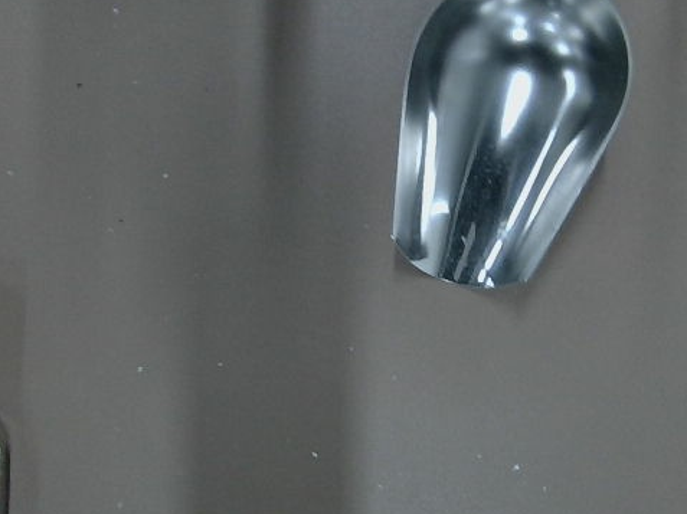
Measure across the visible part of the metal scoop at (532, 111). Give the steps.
Physical size ≈ 9.6 cm
Edge pixels: (407, 80), (613, 132)
Size in the image = √((613 - 407)² + (132 - 80)²) = 212 px
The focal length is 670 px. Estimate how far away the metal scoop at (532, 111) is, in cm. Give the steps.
Distance = focal length × physical size / size in the image = 670 × 9.6 / 212 = 30.3 cm
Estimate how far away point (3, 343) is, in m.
0.359
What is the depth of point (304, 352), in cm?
34.5
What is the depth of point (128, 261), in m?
0.352
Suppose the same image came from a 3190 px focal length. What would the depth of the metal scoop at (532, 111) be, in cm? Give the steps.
Distance = focal length × physical size / size in the image = 3190 × 9.6 / 212 = 144.5 cm
